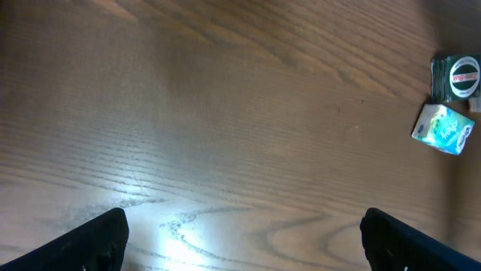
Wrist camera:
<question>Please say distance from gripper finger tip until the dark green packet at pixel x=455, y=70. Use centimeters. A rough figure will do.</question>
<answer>Around 41 cm, I'd say.</answer>
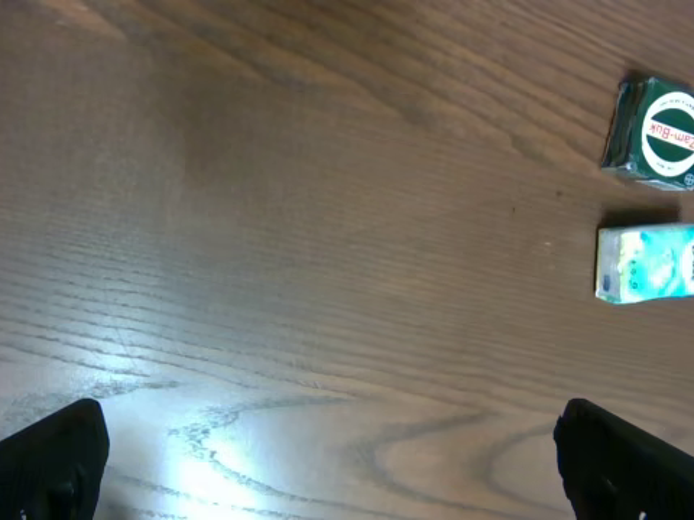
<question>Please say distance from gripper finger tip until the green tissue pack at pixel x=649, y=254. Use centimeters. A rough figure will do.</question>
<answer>Around 33 cm, I'd say.</answer>
